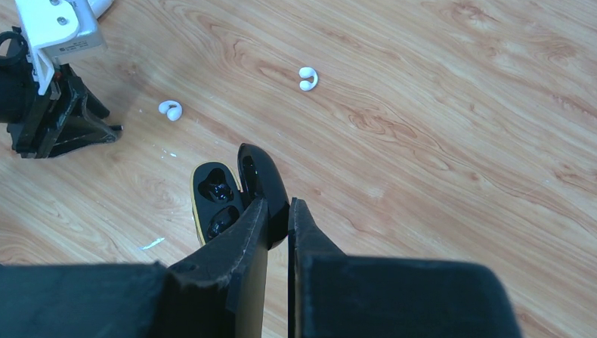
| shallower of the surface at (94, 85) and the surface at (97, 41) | the surface at (97, 41) |
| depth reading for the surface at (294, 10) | 40.8 centimetres |
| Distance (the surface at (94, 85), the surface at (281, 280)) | 33.0 centimetres |
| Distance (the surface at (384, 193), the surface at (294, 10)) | 25.2 centimetres |
